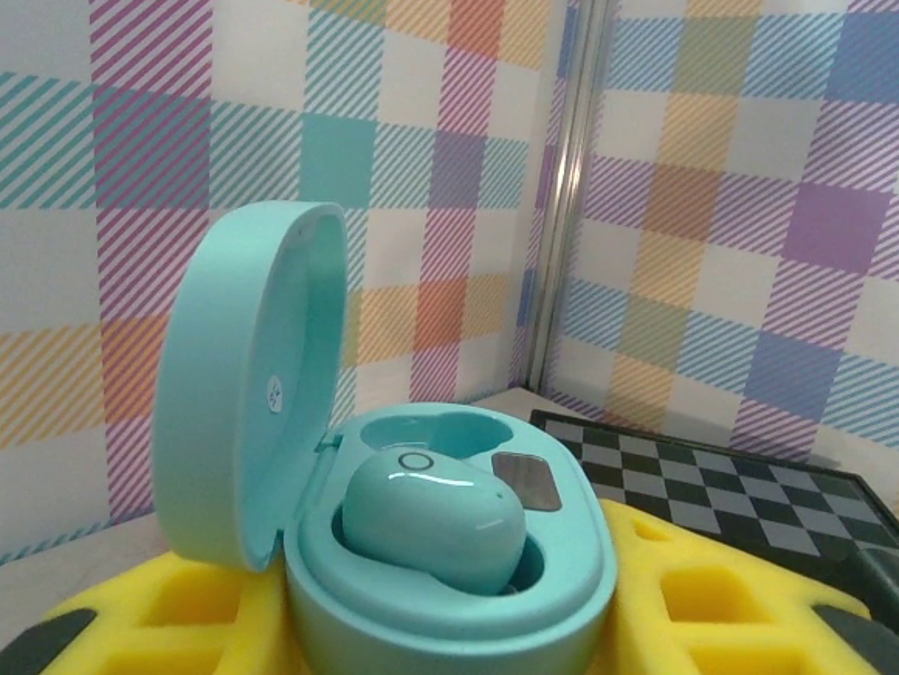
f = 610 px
Q: What would you say the width of the seated earbud is? Use inches.
A: 0.5 inches
Q: Find the distance between the mint charging case and the camera. Use inches.
A: 2.2 inches
Q: What's the physical length of the seated earbud? Use inches.
A: 0.8 inches
Q: The seated earbud is how far from the camera? Use inches.
A: 2.5 inches
